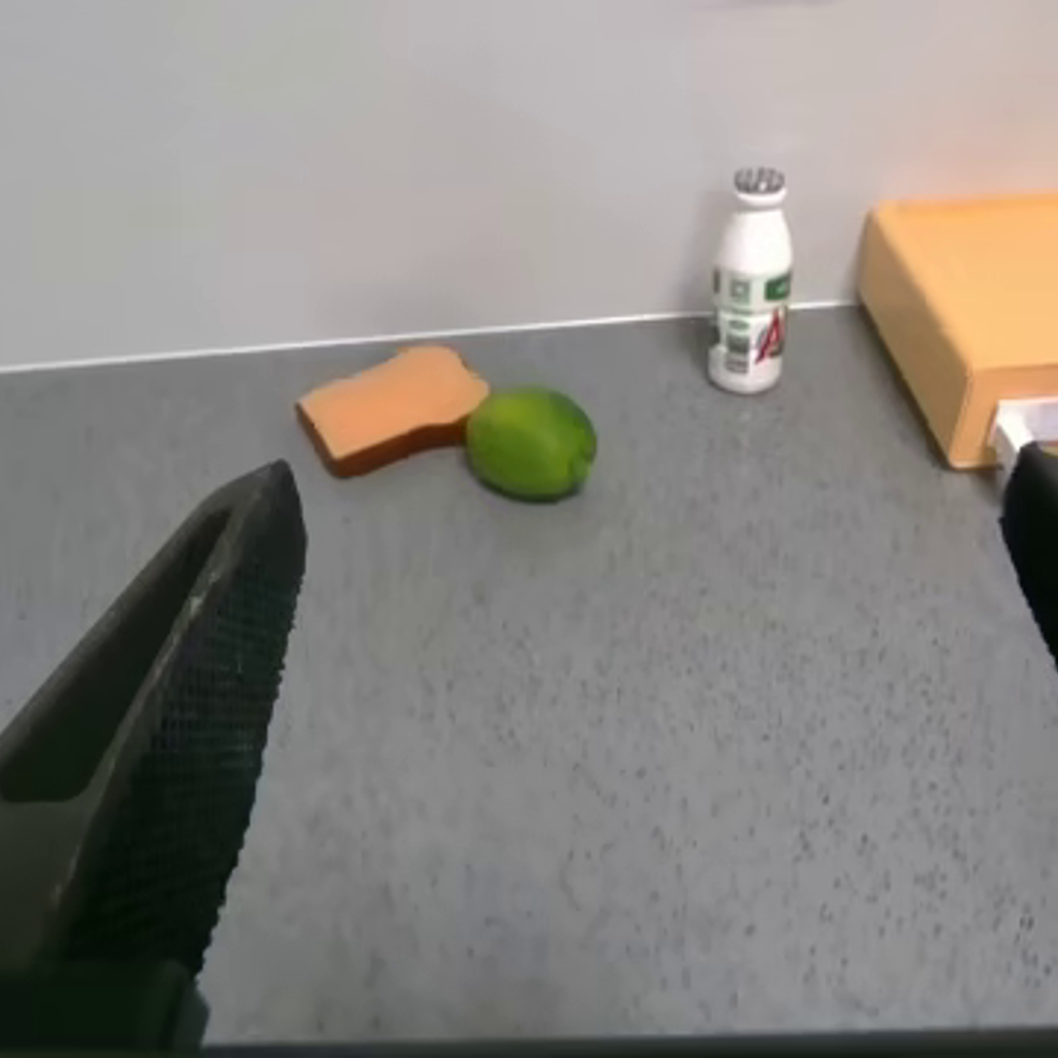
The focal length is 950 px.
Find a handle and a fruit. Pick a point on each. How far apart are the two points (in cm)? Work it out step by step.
Handle: at (1038, 421), depth ≈ 55.0 cm
Fruit: at (527, 427), depth ≈ 55.1 cm
Difference in the image plane ≈ 29.7 cm
Depth difference = 55.1 − 55.0 = 0.1 cm
Distance = √(difference in the image plane² + depth difference²) = √(29.7² + 0.1²) = 29.7 cm
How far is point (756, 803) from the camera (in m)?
0.429
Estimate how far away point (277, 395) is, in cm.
67.8
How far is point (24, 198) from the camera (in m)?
0.639
